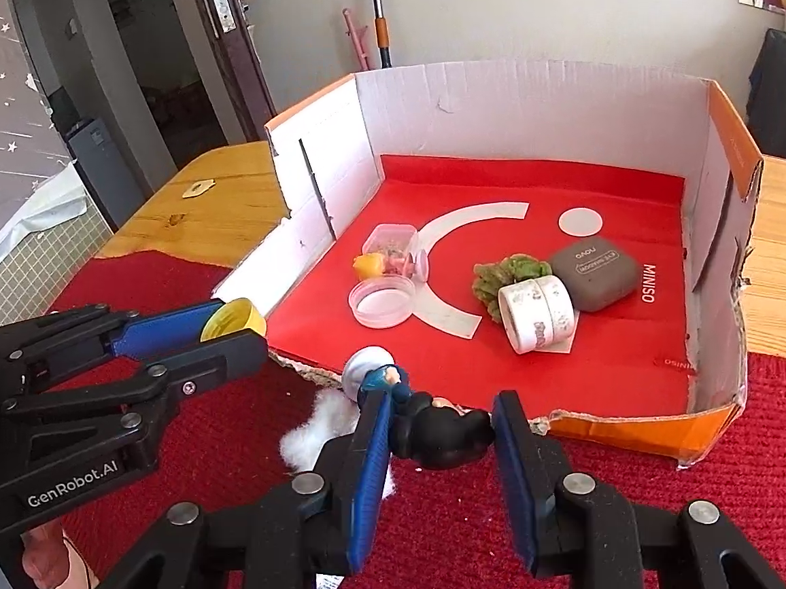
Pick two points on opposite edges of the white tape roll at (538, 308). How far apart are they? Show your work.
Real span ≈ 3.8 cm
Opposite edges: (531, 279), (547, 351)
Apparent span = √((547 − 531)² + (351 − 279)²) = 74 px
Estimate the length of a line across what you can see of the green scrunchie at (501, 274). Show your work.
Real span ≈ 3.9 cm
Opposite edges: (480, 302), (528, 254)
Apparent span = √((528 − 480)² + (302 − 254)²) = 68 px
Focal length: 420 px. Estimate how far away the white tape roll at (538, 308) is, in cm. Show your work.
Depth = focal length × real span ÷ apparent span = 420 × 3.8 ÷ 74 = 21.6 cm
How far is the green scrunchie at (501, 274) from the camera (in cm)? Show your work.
Depth = focal length × real span ÷ apparent span = 420 × 3.9 ÷ 68 = 24.1 cm
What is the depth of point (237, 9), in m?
0.71
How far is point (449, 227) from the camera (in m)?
0.31
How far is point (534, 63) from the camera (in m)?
0.26
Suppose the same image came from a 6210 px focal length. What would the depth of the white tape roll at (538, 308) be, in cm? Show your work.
Depth = focal length × real span ÷ apparent span = 6210 × 3.8 ÷ 74 = 318.9 cm
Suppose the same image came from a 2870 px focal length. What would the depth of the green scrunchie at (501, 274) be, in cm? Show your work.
Depth = focal length × real span ÷ apparent span = 2870 × 3.9 ÷ 68 = 164.6 cm
